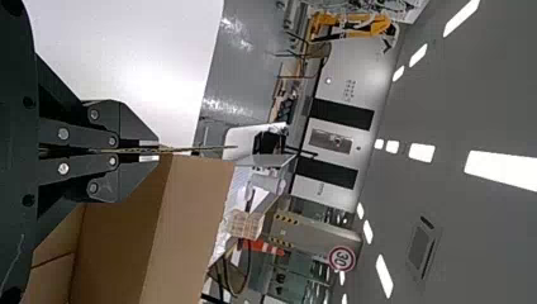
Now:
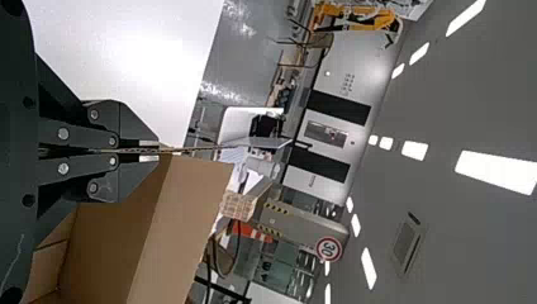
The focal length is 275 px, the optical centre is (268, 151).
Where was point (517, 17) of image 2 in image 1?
[513, 14]
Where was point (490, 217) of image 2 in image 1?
[505, 217]
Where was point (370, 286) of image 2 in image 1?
[387, 294]
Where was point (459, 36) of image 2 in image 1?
[456, 35]
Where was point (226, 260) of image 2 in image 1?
[237, 278]
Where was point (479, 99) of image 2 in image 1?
[482, 98]
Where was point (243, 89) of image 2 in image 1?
[245, 103]
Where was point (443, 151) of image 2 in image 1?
[451, 152]
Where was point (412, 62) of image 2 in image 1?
[411, 64]
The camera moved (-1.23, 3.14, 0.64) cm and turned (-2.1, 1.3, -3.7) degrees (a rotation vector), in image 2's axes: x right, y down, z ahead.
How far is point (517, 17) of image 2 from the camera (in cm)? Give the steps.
In image 1: (513, 14)
Lens distortion: small
Corrected for the turn = (513, 14) rotated by (2.1, -1.3, 3.7) degrees = (515, 20)
Shift in y = 20 − 17 = 3 px, too small to triangulate
Depth by eye ≈ 317.5 cm
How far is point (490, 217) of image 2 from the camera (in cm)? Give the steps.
In image 1: (505, 217)
Lens distortion: small
Corrected for the turn = (505, 217) rotated by (2.1, -1.3, 3.7) degrees = (488, 220)
Shift in y = 220 − 217 = 3 px, too small to triangulate
Depth by eye ≈ 245.7 cm
